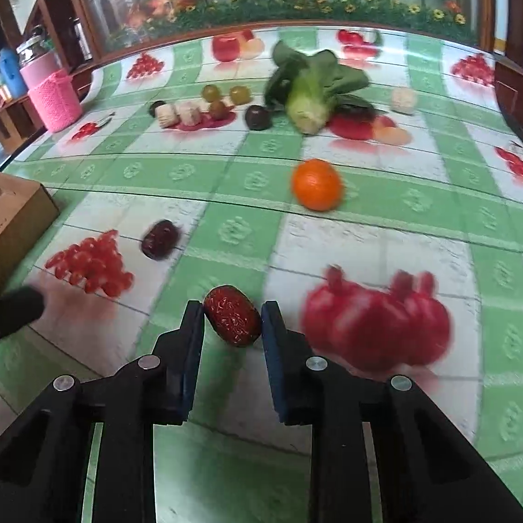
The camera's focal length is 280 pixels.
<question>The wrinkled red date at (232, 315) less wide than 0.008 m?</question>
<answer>no</answer>
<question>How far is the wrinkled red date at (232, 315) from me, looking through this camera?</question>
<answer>11.2 cm</answer>
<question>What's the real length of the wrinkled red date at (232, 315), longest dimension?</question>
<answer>2.9 cm</answer>
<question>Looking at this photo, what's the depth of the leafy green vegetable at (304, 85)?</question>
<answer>23.9 cm</answer>
